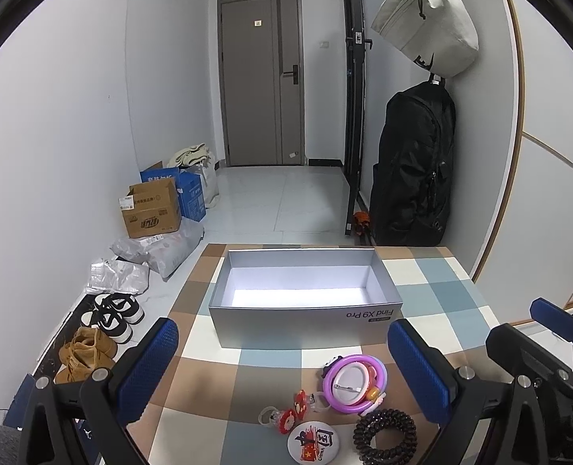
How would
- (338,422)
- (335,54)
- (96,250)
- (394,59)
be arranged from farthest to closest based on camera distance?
(335,54) → (96,250) → (394,59) → (338,422)

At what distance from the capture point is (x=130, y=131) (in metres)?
1.03

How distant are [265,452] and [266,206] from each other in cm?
152.2

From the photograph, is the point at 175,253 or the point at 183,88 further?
the point at 183,88

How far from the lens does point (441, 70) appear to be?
380 mm

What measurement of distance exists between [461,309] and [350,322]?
0.604 ft

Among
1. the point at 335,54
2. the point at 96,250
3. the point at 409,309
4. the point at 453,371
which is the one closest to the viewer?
the point at 453,371

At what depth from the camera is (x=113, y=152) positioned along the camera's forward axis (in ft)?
3.02

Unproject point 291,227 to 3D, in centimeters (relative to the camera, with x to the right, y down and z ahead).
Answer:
(2.7, -2.5, 135.3)

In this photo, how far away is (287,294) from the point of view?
306 mm

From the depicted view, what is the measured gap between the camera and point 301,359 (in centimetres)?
22.1

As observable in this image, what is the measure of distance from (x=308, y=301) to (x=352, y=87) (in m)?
2.06

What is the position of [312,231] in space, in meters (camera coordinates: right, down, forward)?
(0.138, -0.008, 1.318)

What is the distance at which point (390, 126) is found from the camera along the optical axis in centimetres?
55.4

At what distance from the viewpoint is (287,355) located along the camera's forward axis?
226 millimetres

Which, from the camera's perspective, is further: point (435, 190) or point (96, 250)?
point (96, 250)

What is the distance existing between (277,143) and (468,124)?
7.258 ft

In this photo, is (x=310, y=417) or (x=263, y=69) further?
(x=263, y=69)

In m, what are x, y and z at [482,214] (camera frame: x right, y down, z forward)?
(0.405, -0.048, 0.387)

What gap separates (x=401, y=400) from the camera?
0.17 meters

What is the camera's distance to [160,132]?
4.428 ft

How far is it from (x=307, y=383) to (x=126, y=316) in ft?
2.58

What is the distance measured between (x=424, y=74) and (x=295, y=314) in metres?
0.79
